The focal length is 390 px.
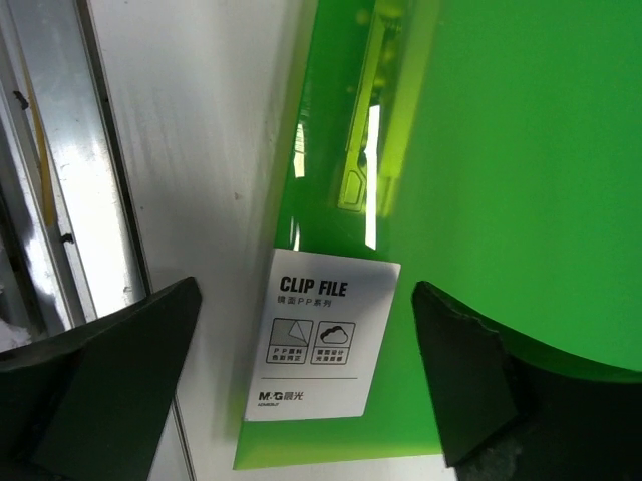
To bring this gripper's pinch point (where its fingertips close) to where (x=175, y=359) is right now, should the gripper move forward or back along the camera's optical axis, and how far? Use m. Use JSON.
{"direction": "back", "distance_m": 0.022}

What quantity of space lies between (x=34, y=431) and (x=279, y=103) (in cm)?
11.6

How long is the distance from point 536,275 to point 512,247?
0.070 ft

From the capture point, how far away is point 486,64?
0.152 m

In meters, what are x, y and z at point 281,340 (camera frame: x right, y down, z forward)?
(-0.015, 0.035, 0.148)

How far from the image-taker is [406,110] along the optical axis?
0.485ft

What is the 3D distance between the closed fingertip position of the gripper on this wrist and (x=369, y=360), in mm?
44

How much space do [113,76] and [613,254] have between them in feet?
0.754

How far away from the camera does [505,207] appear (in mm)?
170

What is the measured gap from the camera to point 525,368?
0.071 meters

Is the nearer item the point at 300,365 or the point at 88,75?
the point at 88,75

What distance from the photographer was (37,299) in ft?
0.463

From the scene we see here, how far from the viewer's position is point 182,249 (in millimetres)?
145

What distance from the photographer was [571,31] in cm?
15.8

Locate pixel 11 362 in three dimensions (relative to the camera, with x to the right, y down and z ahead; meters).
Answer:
(-0.057, 0.021, 0.071)

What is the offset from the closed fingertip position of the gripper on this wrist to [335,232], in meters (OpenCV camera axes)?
(0.012, -0.022, 0.001)

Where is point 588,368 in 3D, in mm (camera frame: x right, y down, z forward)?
(49, 22, 71)

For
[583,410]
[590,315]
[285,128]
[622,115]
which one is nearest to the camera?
[583,410]

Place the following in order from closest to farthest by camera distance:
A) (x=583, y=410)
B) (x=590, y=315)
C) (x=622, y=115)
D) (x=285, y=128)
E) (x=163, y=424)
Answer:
(x=583, y=410) < (x=163, y=424) < (x=285, y=128) < (x=622, y=115) < (x=590, y=315)

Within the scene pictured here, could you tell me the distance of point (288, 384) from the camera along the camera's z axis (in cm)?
15.4

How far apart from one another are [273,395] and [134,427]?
6.1 cm

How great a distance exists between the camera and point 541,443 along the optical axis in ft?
0.215

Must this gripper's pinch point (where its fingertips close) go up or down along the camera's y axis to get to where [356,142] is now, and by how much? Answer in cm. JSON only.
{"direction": "up", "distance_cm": 5.5}

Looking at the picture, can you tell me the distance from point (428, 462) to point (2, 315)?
0.649ft

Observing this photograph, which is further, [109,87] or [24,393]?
[109,87]

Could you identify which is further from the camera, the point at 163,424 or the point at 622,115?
the point at 622,115

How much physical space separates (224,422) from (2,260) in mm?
103
